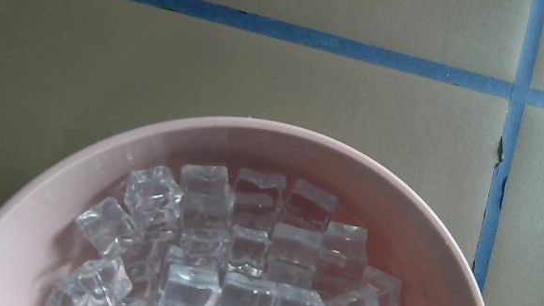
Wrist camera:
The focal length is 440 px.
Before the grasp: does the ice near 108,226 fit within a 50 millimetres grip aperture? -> yep
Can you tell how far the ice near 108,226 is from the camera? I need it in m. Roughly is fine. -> 0.19 metres
